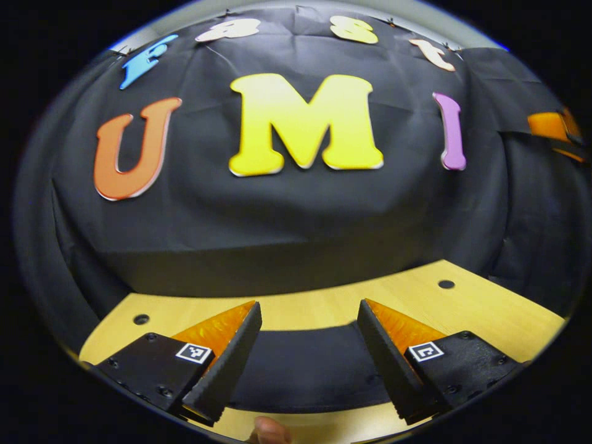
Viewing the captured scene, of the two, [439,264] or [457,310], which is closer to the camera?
[457,310]

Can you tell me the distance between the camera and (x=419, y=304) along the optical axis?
0.345 m

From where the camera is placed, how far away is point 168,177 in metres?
0.385

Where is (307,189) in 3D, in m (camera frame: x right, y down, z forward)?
(0.023, -0.078, 0.403)

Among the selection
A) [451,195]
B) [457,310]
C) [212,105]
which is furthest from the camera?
[451,195]

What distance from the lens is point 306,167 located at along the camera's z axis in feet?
1.318

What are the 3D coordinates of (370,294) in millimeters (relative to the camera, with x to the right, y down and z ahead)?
(179, 200, 424)

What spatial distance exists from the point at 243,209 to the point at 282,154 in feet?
0.512

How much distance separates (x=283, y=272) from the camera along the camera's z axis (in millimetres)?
449

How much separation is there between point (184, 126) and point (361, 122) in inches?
16.96

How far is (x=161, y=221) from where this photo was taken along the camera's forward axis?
1.298 feet

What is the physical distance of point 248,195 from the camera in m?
0.398

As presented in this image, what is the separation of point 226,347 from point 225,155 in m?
0.417

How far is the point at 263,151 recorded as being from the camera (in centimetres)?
39.3

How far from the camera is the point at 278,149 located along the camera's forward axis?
0.400 metres

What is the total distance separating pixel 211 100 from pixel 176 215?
330mm

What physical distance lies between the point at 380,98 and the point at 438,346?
0.579 metres

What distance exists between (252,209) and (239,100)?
30.4 cm

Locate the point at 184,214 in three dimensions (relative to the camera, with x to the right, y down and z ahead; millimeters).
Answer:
(-258, -19, 403)

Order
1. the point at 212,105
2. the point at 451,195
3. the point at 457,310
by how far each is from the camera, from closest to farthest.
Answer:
the point at 457,310 → the point at 212,105 → the point at 451,195

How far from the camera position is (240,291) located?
45.0cm

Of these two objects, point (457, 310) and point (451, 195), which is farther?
point (451, 195)

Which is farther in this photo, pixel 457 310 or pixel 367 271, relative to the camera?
pixel 367 271
